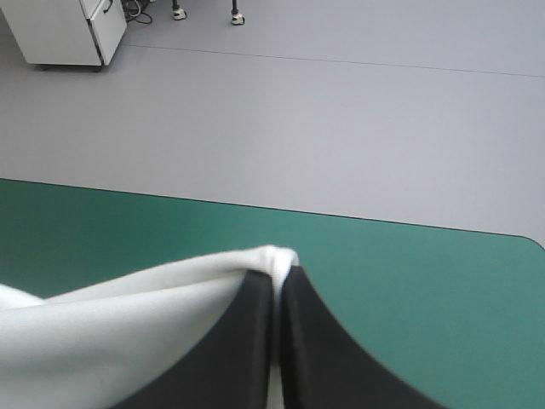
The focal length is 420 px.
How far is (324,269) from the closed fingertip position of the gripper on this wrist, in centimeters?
46.9

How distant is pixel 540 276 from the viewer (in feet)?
1.89

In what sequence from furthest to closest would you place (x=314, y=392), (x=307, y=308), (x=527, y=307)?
(x=527, y=307) > (x=307, y=308) > (x=314, y=392)

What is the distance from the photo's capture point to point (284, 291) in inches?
4.05

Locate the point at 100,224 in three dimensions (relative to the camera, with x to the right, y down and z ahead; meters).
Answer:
(-0.250, 0.058, 0.617)

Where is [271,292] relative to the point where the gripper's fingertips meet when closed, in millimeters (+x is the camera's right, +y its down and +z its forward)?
(-1, -6, -20)

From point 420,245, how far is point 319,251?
0.475ft

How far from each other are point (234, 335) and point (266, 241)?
1.719 feet

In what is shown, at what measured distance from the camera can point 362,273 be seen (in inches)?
22.63

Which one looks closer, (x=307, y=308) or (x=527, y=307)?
(x=307, y=308)

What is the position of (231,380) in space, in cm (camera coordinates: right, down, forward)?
(-0.6, 3.1, 6.6)

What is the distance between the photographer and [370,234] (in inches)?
24.24

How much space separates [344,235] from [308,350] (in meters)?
0.55

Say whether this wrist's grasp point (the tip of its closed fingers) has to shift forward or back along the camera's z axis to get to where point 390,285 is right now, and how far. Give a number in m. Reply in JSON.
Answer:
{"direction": "forward", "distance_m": 0.441}

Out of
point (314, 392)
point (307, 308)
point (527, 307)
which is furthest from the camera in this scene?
point (527, 307)

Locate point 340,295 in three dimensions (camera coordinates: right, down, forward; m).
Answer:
(0.090, 0.145, 0.553)

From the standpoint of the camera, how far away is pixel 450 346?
513mm

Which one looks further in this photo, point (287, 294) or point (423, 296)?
point (423, 296)

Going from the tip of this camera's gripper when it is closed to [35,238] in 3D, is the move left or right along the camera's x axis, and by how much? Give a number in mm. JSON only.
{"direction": "left", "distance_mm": 335}

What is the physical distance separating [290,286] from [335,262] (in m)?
0.50

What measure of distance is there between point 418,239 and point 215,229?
294 mm

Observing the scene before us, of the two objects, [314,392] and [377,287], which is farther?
[377,287]

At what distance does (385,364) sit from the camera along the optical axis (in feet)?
1.62

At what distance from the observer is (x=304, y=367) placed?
7.1 centimetres

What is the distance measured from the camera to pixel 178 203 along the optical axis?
2.117ft

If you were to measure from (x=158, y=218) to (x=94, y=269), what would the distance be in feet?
0.36

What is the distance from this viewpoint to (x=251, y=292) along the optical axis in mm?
100
